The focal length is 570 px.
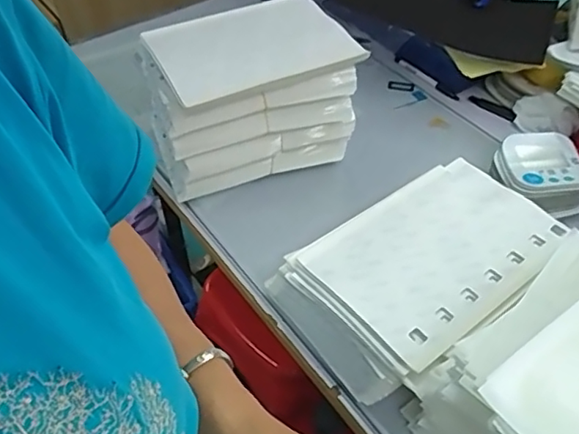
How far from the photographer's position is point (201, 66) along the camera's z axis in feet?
2.094

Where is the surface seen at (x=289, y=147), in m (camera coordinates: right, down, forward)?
(0.000, -0.083, 0.693)

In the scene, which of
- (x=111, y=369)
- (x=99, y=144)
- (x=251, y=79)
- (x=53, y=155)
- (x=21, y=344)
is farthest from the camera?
(x=251, y=79)

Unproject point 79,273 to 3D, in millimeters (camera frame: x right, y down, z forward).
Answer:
(-88, 24, 238)

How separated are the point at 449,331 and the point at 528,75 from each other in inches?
16.16

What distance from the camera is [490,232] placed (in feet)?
1.990

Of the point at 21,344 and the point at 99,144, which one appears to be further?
the point at 99,144

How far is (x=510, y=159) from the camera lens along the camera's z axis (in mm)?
690

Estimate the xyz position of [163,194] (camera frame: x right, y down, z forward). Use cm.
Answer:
(-15.9, -2.8, 72.1)

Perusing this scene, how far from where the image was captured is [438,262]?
0.581 meters

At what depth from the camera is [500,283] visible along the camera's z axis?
0.562 metres

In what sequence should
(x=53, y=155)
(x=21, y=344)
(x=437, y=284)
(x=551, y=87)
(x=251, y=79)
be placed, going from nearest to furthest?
1. (x=21, y=344)
2. (x=53, y=155)
3. (x=437, y=284)
4. (x=251, y=79)
5. (x=551, y=87)

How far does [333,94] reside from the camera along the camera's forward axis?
0.664 meters

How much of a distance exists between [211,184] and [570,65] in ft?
1.521

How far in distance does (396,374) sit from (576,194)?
1.079 ft

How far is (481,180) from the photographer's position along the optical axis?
2.168ft

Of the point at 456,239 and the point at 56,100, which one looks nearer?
the point at 56,100

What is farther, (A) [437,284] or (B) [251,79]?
(B) [251,79]

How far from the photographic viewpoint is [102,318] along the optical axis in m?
0.243

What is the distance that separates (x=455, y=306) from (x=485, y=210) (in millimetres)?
133

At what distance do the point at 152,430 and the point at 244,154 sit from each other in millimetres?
467

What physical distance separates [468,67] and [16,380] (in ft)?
2.256

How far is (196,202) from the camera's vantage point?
0.703 metres
